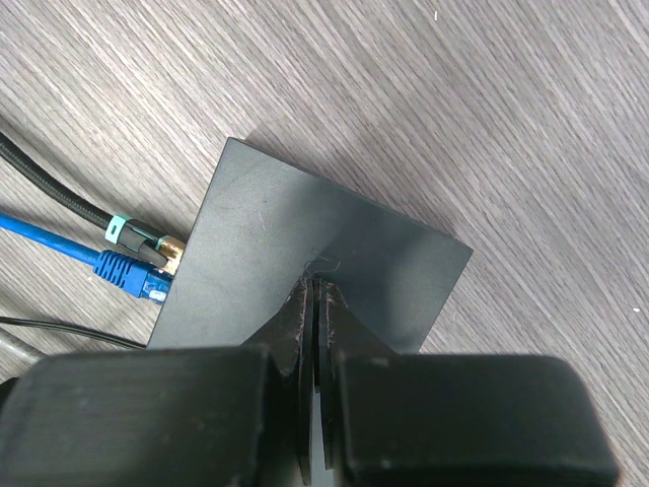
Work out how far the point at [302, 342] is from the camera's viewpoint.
Looks like 9 cm.
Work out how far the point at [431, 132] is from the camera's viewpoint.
Looks like 16 cm.
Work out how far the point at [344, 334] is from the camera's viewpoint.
Looks like 9 cm.
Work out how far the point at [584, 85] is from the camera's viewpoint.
Looks like 16 cm.
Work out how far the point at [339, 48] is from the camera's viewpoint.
Looks like 16 cm.
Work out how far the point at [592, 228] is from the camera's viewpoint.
Looks like 17 cm.
